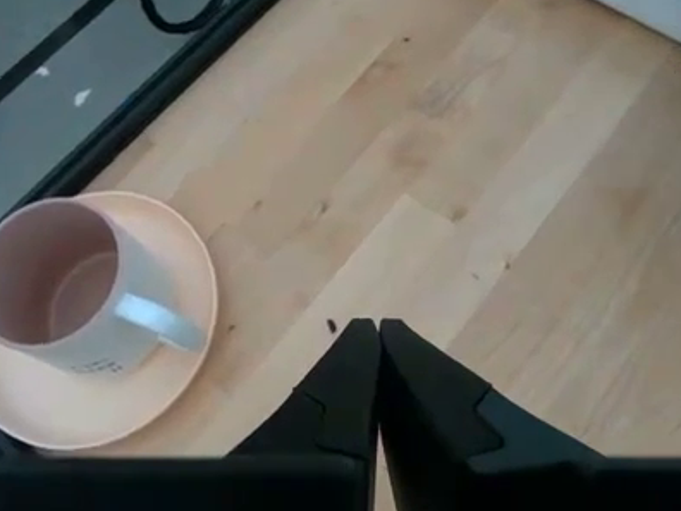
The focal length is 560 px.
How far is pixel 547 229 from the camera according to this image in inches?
15.93

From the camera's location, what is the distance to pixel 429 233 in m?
0.41

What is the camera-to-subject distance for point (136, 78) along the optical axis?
5.220ft

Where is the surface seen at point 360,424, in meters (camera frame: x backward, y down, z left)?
(-0.066, 0.020, -0.002)

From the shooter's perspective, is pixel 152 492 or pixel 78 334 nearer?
pixel 152 492

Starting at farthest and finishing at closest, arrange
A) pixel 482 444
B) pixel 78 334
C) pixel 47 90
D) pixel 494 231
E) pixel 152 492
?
pixel 47 90, pixel 494 231, pixel 78 334, pixel 482 444, pixel 152 492

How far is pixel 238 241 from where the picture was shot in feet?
1.37

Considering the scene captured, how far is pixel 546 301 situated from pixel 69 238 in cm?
32.9

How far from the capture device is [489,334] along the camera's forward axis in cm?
38.0

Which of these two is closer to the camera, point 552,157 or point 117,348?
point 117,348

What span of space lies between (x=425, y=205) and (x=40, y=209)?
0.860 feet

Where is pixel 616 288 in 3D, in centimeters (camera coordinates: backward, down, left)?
(-38.6, 2.2, -18.9)

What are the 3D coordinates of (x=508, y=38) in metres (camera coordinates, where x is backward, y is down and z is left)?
(-0.468, -0.181, -0.140)

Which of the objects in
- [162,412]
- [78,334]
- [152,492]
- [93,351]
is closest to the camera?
[152,492]

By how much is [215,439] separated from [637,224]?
0.33 m

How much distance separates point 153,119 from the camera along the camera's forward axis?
46.3 centimetres

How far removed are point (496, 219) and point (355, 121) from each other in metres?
0.14

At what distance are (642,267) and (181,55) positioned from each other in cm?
39.3

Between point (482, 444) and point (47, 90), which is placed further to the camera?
point (47, 90)

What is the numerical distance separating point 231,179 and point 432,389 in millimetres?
383

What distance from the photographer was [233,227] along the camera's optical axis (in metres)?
0.42

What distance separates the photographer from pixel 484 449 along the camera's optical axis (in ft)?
0.20

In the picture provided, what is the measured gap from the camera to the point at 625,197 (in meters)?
0.41
